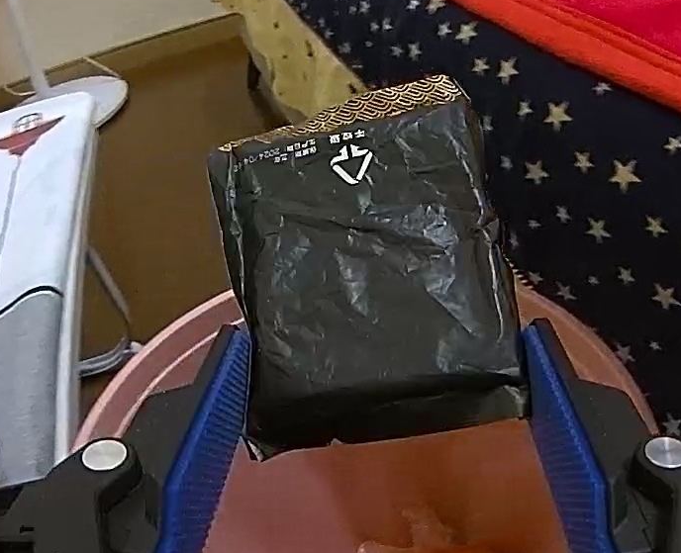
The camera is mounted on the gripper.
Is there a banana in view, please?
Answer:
No, there is no banana in view.
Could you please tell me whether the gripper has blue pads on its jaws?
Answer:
Yes, the gripper's jaws have blue pads.
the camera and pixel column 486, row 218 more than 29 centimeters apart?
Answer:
no
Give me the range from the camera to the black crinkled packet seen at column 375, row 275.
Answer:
12.8 centimeters
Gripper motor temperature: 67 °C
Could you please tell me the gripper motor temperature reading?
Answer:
The gripper motor temperature is 67 °C.
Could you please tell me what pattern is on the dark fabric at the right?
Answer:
Scattered gold and silver stars
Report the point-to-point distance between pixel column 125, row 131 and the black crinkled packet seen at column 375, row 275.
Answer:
126.8 centimeters
